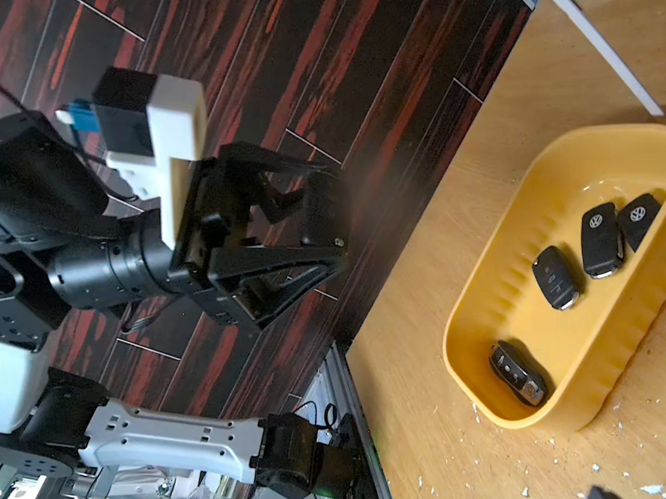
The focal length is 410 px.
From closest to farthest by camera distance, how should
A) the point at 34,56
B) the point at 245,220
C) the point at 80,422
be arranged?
the point at 245,220, the point at 80,422, the point at 34,56

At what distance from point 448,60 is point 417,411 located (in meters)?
0.577

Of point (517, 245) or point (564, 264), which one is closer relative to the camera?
point (564, 264)

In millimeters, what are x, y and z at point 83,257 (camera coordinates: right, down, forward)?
(-163, 7, 295)

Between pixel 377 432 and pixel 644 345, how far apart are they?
38.2 cm

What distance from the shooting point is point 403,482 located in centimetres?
46.8

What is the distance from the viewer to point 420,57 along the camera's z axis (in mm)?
736

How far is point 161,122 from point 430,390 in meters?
0.415

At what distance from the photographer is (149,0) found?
2.162 feet

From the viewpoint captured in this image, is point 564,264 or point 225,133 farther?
point 225,133

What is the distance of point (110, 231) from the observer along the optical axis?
0.284 meters

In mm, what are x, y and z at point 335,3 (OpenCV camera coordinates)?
(11, -367, 695)

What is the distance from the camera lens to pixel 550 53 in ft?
1.870

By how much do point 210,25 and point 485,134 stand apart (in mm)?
451

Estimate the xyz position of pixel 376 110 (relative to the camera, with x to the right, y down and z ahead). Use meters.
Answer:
(0.085, -0.231, 0.750)

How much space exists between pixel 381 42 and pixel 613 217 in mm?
516

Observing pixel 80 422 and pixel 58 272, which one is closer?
pixel 58 272

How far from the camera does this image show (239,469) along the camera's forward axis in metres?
0.495

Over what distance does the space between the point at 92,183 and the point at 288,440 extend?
0.368m

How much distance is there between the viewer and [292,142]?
0.743 m

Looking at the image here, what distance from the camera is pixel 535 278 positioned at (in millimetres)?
386

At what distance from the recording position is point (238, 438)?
509 mm

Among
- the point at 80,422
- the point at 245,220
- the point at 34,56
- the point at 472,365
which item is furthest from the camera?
the point at 34,56
